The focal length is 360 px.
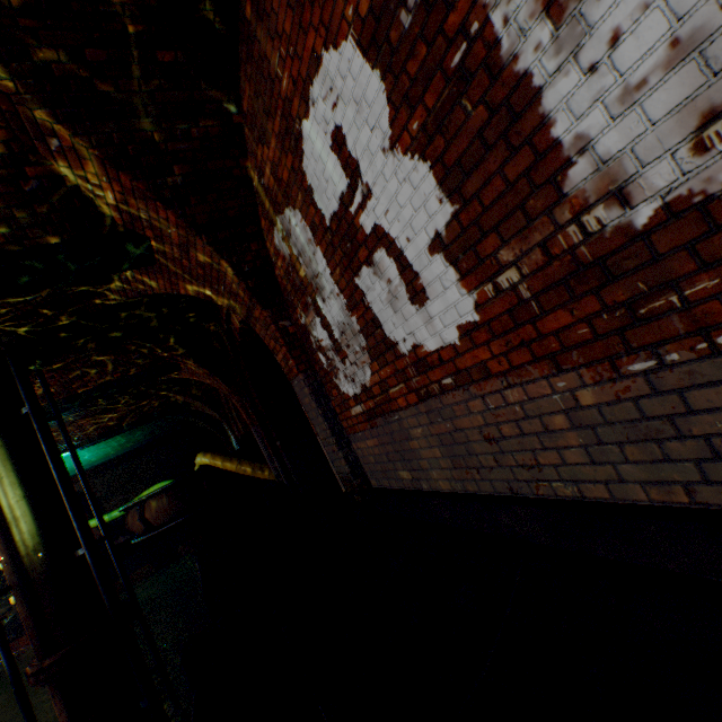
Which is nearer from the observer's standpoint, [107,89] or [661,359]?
[661,359]

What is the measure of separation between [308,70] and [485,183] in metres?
1.61

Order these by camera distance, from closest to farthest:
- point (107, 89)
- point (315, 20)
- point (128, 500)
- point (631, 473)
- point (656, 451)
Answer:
point (656, 451)
point (631, 473)
point (315, 20)
point (107, 89)
point (128, 500)

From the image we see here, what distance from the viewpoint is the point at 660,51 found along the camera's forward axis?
1037 millimetres

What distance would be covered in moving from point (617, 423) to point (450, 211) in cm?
125

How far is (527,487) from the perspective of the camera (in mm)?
2123

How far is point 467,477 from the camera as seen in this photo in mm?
2580

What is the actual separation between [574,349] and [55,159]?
413 cm

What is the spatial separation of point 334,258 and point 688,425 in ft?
8.02

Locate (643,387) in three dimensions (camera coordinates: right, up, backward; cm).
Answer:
(110, -10, -140)

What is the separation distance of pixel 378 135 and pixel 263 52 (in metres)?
1.50

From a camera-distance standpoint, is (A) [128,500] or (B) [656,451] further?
(A) [128,500]

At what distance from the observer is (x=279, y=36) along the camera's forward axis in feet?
8.20

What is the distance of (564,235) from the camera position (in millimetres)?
1436

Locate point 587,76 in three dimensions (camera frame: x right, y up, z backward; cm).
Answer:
(75, 94, -119)

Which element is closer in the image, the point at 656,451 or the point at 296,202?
the point at 656,451

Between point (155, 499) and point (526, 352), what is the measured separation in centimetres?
1225

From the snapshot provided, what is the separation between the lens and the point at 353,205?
2.51 metres

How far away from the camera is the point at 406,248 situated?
2.22m

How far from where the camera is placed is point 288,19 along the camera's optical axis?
7.72ft

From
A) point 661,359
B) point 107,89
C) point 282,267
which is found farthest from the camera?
point 282,267

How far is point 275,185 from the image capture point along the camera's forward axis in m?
3.39

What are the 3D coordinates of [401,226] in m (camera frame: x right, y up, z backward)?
(0.24, 0.82, -2.19)
